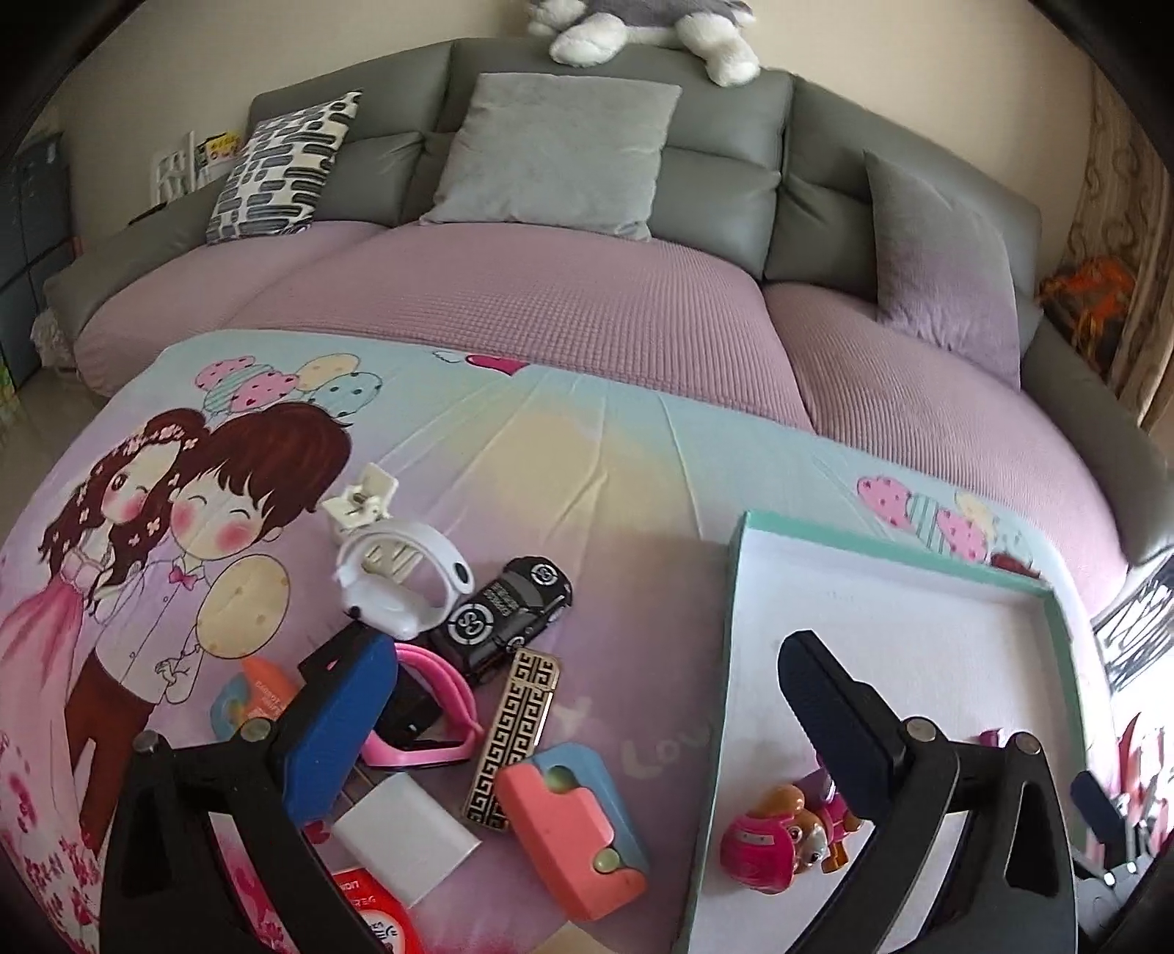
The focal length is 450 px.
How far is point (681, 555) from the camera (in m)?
0.24
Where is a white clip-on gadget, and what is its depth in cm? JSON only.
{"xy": [397, 566], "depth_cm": 20.7}
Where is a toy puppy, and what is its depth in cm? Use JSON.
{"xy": [786, 826], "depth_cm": 12.0}
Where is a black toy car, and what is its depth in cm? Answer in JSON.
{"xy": [507, 610], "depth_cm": 18.4}
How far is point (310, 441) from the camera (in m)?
0.27
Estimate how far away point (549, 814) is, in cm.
12.9
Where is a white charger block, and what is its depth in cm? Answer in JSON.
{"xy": [404, 837], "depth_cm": 11.6}
